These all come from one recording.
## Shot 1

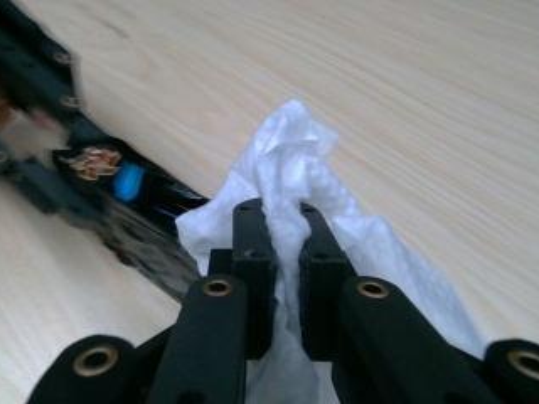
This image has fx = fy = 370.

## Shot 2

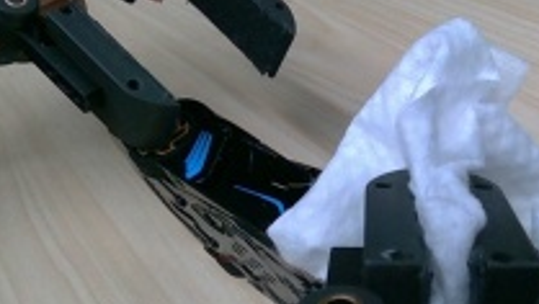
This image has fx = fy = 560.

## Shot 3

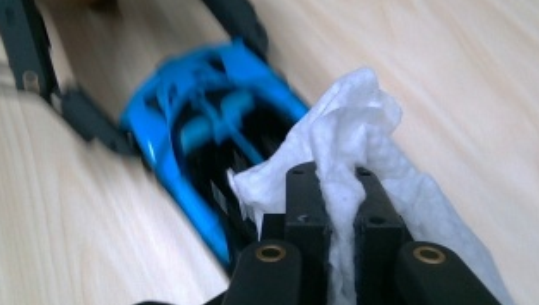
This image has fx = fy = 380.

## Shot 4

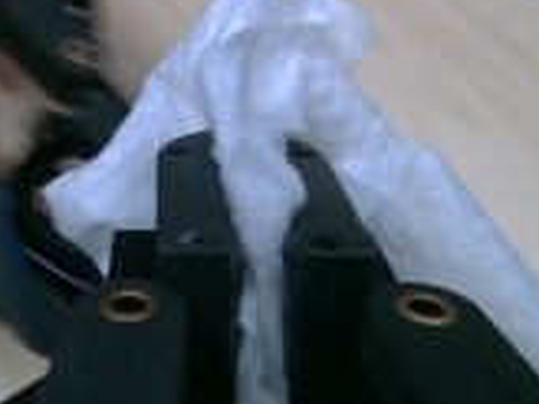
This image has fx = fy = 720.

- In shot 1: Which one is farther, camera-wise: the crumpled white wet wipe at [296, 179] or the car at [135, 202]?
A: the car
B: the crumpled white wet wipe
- A
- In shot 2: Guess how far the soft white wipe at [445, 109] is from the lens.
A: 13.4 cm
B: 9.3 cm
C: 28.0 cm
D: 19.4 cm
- B
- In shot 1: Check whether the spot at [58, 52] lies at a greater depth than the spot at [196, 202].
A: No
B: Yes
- B
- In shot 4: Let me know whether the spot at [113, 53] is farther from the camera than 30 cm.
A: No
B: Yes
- A
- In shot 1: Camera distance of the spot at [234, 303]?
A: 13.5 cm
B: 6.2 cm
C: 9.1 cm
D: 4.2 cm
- B
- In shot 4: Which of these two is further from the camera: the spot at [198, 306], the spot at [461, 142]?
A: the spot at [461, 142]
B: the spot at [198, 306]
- A
